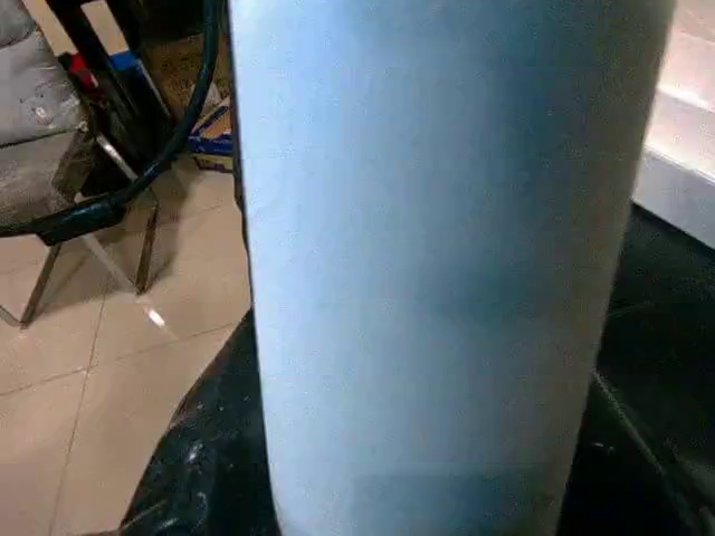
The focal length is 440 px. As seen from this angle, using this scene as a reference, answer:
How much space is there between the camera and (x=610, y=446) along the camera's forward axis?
0.200 feet

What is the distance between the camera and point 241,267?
129.1 centimetres

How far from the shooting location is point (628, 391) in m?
0.201

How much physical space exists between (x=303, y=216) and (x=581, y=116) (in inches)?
1.19

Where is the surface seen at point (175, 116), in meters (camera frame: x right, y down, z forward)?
(-0.714, -0.620, 1.717)

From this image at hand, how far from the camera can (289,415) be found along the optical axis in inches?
2.38

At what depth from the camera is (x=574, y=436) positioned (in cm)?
6.2

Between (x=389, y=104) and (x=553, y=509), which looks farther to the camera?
(x=553, y=509)

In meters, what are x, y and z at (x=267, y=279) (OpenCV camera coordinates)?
(-0.012, 0.001, 0.056)

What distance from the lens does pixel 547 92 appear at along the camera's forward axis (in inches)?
1.63

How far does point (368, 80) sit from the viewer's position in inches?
1.65

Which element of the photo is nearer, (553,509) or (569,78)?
(569,78)

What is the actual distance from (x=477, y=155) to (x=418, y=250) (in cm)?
1.1

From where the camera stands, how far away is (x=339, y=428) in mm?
57

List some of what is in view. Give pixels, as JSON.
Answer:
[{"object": "chair", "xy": [44, 169]}]

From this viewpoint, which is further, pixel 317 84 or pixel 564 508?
pixel 564 508

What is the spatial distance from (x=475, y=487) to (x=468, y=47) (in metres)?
0.054

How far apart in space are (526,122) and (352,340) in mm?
30
